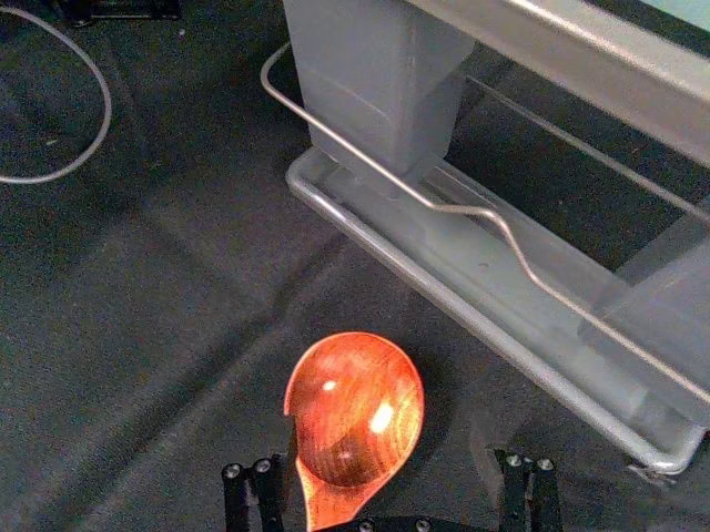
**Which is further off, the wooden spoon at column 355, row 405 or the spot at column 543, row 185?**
The spot at column 543, row 185.

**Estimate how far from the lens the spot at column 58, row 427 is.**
21.9 centimetres.

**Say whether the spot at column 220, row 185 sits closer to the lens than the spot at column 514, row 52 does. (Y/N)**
N.

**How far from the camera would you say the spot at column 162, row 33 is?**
30.7 centimetres.

